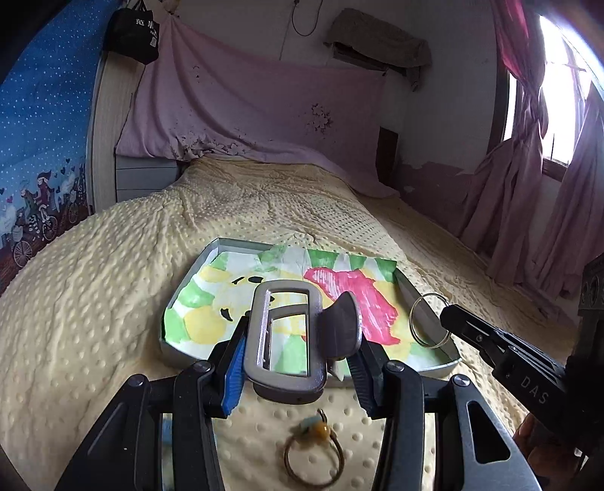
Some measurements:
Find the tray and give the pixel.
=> 177,298
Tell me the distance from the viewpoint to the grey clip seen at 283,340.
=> 25.6 centimetres
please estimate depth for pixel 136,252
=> 31.4 centimetres
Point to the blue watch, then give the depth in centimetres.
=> I can't spot any blue watch.
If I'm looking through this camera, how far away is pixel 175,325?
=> 21.1 centimetres
